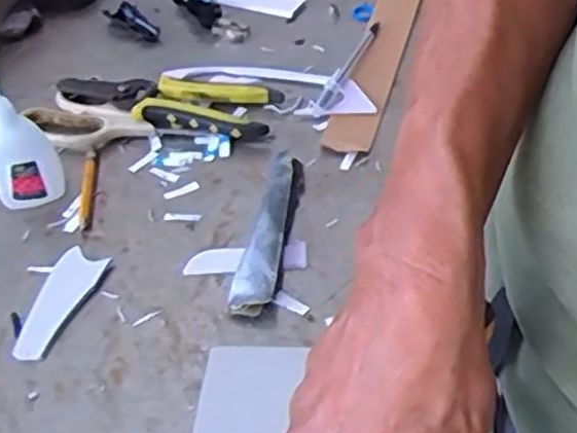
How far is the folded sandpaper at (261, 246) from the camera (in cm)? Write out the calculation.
Edges: (289, 154), (243, 316)
True size across the view ≈ 11.2 cm
Size in pixels = √((289 − 243)² + (316 − 154)²) = 168 px
Focal length ≈ 760 px
Depth = focal length × true size ÷ size in pixels = 760 × 11.2 ÷ 168 = 50.7 cm
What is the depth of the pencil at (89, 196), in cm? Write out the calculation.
Edges: (93, 150), (83, 231)
True size across the view ≈ 5.7 cm
Size in pixels = √((93 − 83)² + (231 − 150)²) = 82 px
Depth = focal length × true size ÷ size in pixels = 760 × 5.7 ÷ 82 = 52.8 cm
